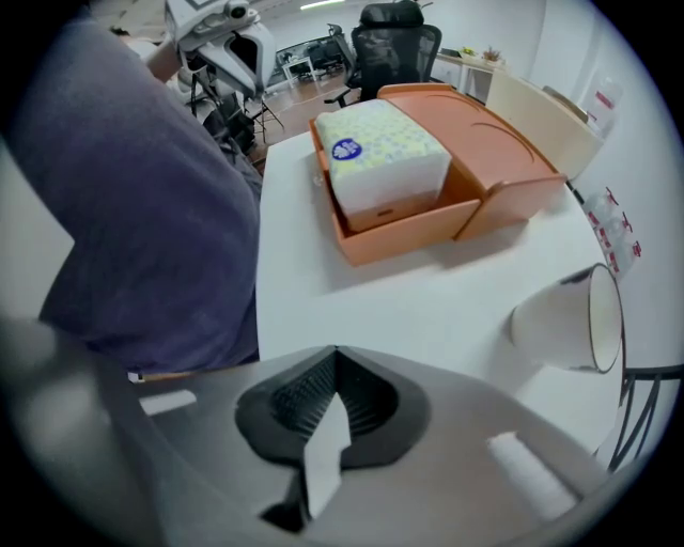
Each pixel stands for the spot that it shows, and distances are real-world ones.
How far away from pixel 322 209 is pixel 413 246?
0.387 ft

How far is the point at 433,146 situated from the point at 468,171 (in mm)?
37

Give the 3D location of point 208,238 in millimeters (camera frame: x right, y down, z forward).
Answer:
(-132, -32, 131)

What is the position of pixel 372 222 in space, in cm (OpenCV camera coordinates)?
(2.7, -4.4, 14.3)

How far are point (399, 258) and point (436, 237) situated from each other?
4.1 cm

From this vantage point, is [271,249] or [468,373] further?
[271,249]

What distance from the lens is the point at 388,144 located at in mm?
96

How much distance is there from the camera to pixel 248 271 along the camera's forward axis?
177 millimetres

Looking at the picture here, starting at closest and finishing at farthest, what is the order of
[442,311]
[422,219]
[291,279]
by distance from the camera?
1. [422,219]
2. [442,311]
3. [291,279]

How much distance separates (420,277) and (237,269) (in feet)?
0.635

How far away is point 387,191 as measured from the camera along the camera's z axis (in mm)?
113

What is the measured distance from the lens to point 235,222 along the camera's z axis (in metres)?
0.162

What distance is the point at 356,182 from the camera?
0.337 ft

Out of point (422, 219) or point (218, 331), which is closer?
point (422, 219)

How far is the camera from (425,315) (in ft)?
0.435

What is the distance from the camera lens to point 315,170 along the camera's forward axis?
224 mm

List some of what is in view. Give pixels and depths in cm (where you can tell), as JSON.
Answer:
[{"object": "container", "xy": [501, 150]}, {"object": "tissue pack", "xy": [385, 160], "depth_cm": 9.3}]

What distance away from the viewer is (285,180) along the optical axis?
0.231 m
